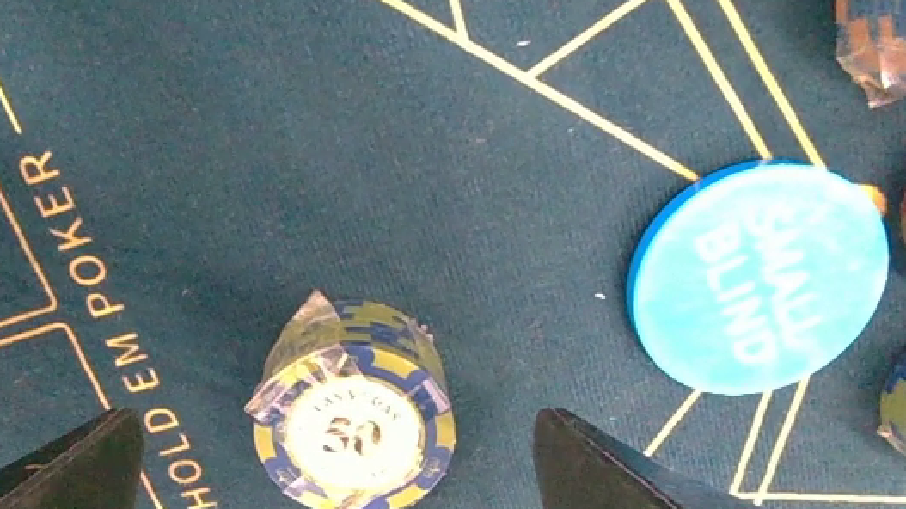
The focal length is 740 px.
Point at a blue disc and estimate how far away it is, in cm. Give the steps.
Pixel: (760, 258)
Endpoints: (629, 308), (887, 244)
Size in the image = sqrt((887 - 629)**2 + (308 - 244)**2) = 266 px
Actual size ~ 5.0 cm
Distance from the camera = focal length * actual size / size in the image = 740 * 5.0 / 266 = 13.9 cm
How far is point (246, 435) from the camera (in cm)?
17.4
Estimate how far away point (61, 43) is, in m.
0.14
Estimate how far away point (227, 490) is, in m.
0.18
